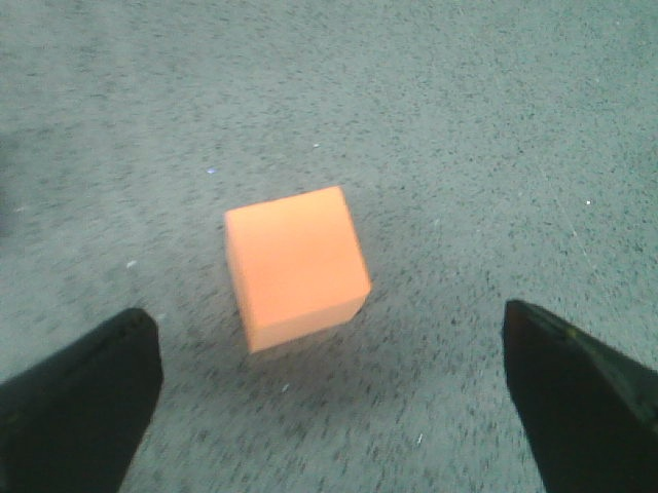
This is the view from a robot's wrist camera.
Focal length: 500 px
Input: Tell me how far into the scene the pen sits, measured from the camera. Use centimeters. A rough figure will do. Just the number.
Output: No pen in view
Input: Estimate the real-world distance between the spot at pixel column 104, row 145 and the spot at pixel column 7, row 258. Use centimeters. A rough figure will do. Just the number.
Output: 8
Input: Given the orange cube and the spot at pixel column 134, row 362, return the one closer to the camera.
Output: spot at pixel column 134, row 362
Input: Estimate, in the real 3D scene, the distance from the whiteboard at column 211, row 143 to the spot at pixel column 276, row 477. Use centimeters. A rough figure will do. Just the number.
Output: Whiteboard not found
Input: Work out how far the spot at pixel column 614, row 184 is from the spot at pixel column 584, row 126. Use centimeters. A rough figure will do. Just the number.
Output: 5
